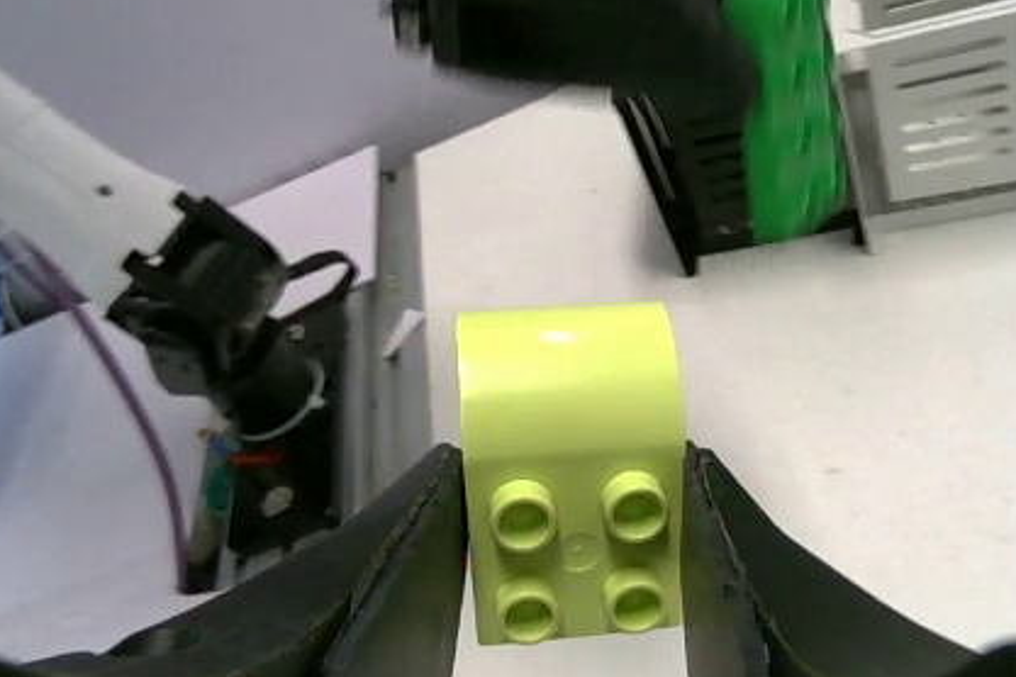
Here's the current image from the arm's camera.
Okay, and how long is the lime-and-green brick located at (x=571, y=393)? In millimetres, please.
48 mm
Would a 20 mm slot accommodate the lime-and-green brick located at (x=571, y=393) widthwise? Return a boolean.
false
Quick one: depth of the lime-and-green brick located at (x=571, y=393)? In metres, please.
0.134 m
